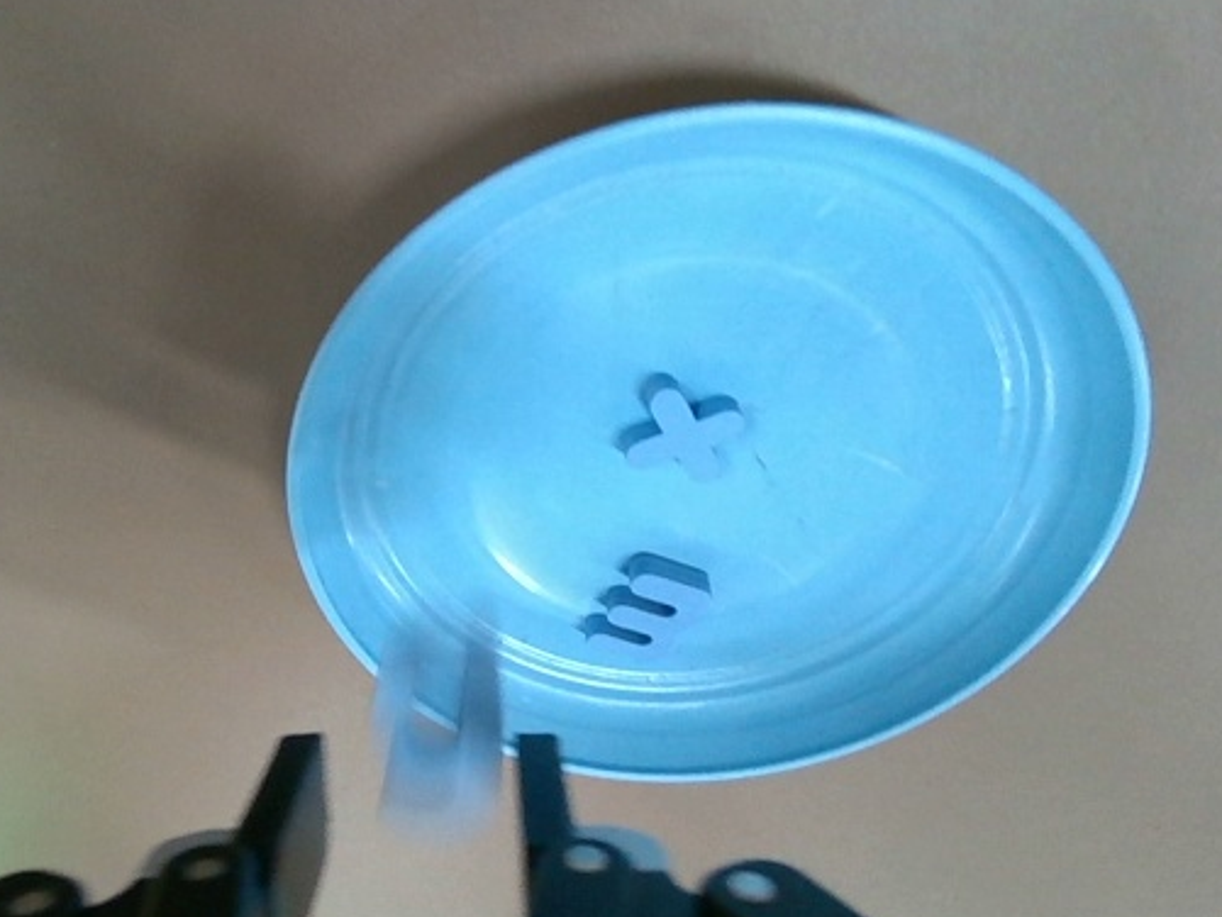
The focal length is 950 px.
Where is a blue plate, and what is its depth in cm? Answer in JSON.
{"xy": [742, 413], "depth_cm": 22.8}
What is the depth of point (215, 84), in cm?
19.4
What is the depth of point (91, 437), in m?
0.247
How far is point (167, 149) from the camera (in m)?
0.203
